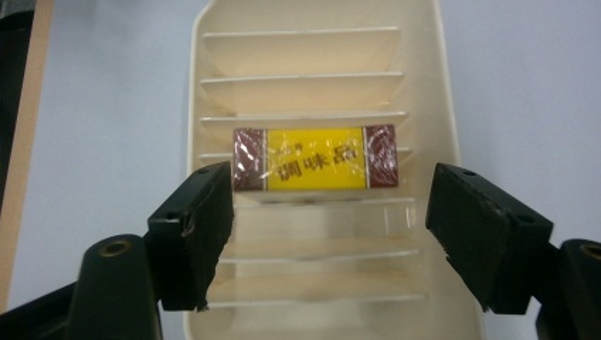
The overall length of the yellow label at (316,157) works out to 3.4 centimeters.
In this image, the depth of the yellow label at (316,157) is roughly 10.9 centimeters.
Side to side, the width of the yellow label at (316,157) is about 2.1 centimeters.
